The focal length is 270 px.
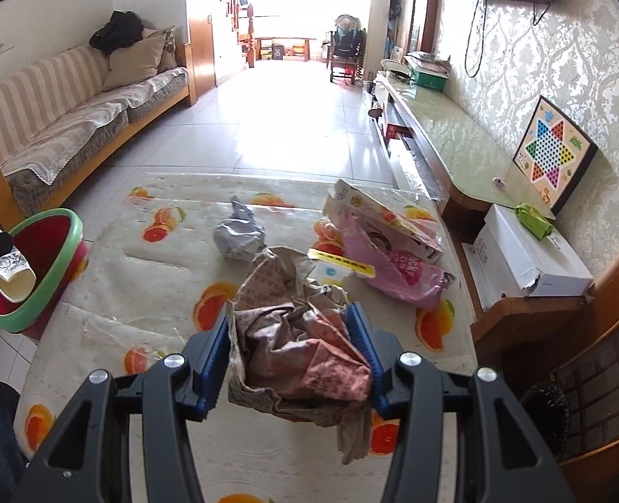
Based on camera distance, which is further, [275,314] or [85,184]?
[85,184]

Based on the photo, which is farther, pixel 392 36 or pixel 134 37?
pixel 392 36

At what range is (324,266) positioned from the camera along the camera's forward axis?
0.859 ft

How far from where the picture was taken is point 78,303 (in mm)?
246

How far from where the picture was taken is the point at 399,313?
0.942ft

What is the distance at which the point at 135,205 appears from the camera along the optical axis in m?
0.377

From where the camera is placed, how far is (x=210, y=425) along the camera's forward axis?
191 mm

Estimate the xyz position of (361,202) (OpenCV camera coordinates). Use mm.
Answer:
(62, -58, 313)

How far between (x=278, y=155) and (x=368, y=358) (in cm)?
140.3

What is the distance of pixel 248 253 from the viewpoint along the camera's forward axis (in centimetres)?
28.2

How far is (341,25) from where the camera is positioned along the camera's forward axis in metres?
2.284

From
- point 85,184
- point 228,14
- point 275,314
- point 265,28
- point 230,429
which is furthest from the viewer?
point 265,28

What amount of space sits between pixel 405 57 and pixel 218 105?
1539mm

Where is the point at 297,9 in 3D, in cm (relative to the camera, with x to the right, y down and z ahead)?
(-11.1, -389.0, 303.0)

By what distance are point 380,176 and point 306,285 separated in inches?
51.10

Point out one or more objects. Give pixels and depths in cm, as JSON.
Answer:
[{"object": "grey crumpled paper ball", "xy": [237, 233], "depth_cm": 28.8}, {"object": "desk", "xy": [128, 272], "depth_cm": 29.0}, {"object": "torn carton", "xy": [382, 215], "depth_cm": 30.4}, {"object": "crumpled brownish paper wad", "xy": [294, 342], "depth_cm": 9.0}, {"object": "pink plastic bag", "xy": [395, 267], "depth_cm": 30.4}]

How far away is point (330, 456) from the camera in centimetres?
18.3

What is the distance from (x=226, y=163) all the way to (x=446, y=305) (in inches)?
49.81
